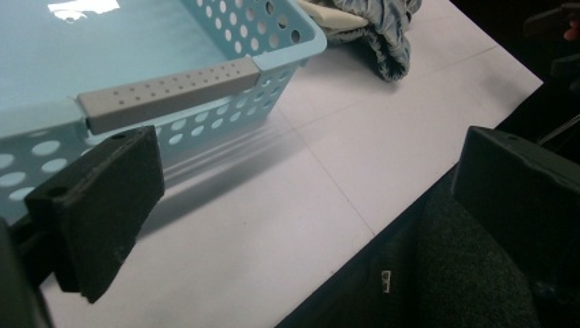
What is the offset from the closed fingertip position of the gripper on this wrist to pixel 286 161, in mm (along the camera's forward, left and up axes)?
(124, 7, -3)

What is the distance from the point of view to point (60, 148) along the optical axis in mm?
125

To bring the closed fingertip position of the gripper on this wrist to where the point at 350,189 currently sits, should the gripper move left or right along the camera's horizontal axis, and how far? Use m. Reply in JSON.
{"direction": "right", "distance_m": 0.045}

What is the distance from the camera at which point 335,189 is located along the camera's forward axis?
0.235 meters

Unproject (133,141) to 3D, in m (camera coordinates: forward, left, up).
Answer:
(0.075, 0.040, 0.006)

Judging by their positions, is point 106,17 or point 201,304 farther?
point 106,17

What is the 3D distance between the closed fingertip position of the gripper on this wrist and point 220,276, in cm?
10.3

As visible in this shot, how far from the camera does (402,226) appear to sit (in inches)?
10.36

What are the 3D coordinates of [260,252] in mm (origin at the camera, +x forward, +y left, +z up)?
(186, 18, -55)

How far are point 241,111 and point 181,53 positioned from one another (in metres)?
0.089

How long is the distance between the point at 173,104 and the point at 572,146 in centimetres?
122.7

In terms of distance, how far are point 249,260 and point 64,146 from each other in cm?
11.2

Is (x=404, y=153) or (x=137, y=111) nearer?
(x=137, y=111)

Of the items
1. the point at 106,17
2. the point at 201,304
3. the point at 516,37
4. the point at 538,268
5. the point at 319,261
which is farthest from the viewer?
the point at 516,37

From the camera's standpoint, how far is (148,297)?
5.97 inches

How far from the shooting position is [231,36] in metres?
0.246

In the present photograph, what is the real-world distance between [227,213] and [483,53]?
0.549 meters

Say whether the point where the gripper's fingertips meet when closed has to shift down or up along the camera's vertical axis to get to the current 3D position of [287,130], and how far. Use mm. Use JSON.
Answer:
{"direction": "up", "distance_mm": 24}

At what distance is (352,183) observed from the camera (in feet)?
0.806

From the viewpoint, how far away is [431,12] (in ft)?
1.736

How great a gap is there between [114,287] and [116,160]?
0.115 metres

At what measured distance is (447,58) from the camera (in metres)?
0.454

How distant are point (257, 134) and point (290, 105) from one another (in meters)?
0.050

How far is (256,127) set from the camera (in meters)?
0.238

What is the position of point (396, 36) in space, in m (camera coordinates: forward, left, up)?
(0.306, -0.110, 0.133)

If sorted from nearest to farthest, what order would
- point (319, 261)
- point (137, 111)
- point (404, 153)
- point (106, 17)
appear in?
point (137, 111) < point (319, 261) < point (106, 17) < point (404, 153)

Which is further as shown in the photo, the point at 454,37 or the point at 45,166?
the point at 454,37
